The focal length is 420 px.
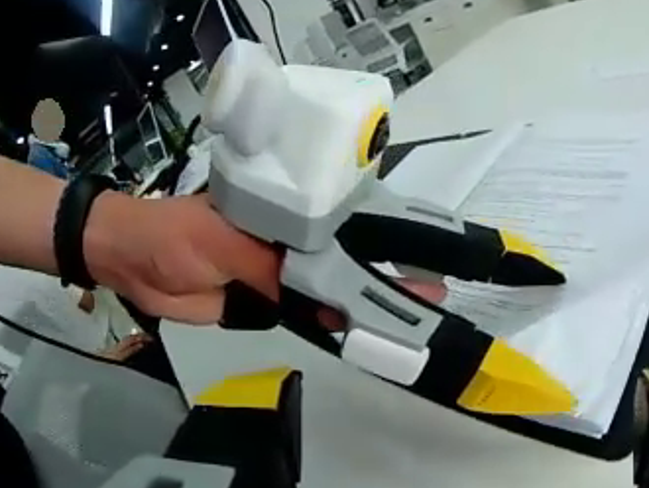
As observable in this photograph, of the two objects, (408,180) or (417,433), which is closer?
(417,433)

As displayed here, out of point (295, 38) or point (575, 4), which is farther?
point (295, 38)

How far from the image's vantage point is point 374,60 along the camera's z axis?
129.96 inches

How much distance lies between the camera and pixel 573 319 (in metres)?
0.187

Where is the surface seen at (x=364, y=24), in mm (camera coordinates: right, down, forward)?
(243, -1815, 3140)

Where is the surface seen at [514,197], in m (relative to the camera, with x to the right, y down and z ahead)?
(0.152, -0.037, 0.309)

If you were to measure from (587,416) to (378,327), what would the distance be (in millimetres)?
102

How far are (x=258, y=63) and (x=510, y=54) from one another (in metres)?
0.727

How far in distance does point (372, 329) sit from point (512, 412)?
66 mm

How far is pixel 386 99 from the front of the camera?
0.167m

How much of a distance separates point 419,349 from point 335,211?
0.063 metres

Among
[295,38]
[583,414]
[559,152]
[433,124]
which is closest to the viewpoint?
[583,414]

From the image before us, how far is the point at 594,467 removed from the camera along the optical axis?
135 millimetres

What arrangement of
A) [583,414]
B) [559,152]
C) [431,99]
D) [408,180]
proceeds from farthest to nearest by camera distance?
[431,99], [408,180], [559,152], [583,414]

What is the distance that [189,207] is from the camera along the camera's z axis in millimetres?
190

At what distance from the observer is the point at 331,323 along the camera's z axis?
0.552ft

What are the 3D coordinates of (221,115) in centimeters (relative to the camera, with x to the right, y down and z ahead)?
(-4.0, -4.5, 14.5)

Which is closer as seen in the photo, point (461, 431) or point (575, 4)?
point (461, 431)

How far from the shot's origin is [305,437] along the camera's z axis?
0.266 m

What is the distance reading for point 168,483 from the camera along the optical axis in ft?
0.306

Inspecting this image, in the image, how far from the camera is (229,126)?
0.491ft

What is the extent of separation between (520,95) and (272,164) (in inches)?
18.42

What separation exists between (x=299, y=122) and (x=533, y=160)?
0.268 meters
